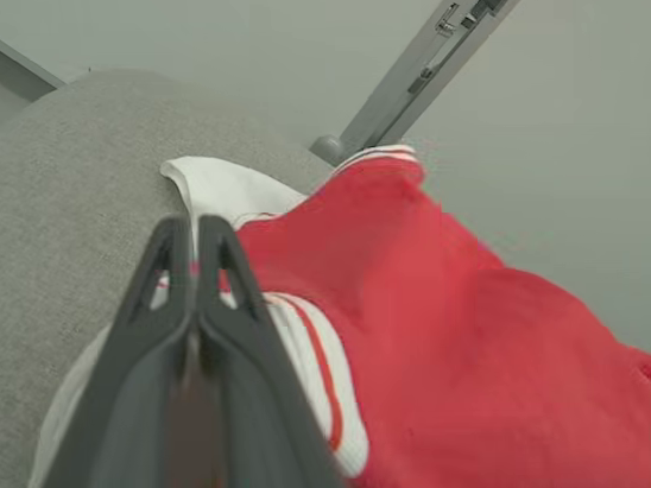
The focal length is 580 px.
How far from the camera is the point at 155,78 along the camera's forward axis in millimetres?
415

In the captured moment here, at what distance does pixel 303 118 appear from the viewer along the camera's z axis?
727mm

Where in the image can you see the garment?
(482, 388)

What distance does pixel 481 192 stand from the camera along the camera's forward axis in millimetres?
751

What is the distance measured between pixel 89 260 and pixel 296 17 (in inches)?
19.37

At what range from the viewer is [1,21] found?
0.710 metres

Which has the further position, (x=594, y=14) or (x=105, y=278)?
(x=594, y=14)

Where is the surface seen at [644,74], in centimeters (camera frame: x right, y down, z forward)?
(30.9, -17.1, 65.3)

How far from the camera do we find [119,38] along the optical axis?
70.1 centimetres

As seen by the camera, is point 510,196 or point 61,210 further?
point 510,196

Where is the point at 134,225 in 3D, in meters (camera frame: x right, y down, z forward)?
(-0.095, -0.009, 0.284)

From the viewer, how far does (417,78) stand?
0.683 metres

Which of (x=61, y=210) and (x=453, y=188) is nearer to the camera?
(x=61, y=210)

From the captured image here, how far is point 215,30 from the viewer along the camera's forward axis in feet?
2.226

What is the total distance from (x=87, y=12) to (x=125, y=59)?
78mm

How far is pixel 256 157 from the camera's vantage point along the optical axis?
0.389m

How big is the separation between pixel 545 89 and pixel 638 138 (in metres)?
0.107

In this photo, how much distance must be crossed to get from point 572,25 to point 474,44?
8.8 cm
